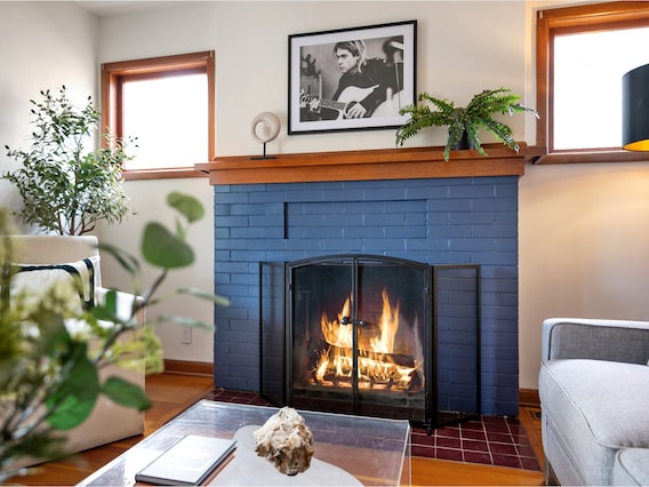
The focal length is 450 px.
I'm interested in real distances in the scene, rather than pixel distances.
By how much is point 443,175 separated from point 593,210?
85 centimetres

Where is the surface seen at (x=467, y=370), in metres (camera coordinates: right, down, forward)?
(0.75, 0.67, 2.39)

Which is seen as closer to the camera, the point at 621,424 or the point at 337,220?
the point at 621,424

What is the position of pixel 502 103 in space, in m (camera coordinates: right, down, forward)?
(0.86, -0.68, 2.23)

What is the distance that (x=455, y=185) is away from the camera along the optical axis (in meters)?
2.40

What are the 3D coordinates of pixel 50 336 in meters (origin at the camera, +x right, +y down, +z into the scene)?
(-0.18, 0.06, 0.29)

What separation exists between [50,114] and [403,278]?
87.2 inches

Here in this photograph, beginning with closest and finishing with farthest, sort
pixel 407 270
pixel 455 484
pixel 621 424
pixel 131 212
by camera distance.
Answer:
pixel 621 424
pixel 455 484
pixel 407 270
pixel 131 212

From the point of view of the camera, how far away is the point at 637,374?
4.62ft

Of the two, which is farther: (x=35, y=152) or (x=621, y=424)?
(x=35, y=152)

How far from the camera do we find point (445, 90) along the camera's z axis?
248 cm

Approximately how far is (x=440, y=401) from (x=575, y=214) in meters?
1.25

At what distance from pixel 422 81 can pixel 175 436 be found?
2106mm

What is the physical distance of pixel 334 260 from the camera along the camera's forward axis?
93.5 inches

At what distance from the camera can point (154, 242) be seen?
0.30 meters

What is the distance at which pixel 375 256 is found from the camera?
233cm

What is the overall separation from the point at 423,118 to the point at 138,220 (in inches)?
79.1

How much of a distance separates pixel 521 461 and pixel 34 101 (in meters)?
3.25

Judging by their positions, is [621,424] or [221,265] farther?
[221,265]

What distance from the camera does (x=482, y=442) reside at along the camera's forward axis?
2.06m

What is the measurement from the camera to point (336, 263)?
238cm

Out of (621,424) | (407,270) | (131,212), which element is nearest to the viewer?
(621,424)

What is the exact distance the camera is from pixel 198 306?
118 inches
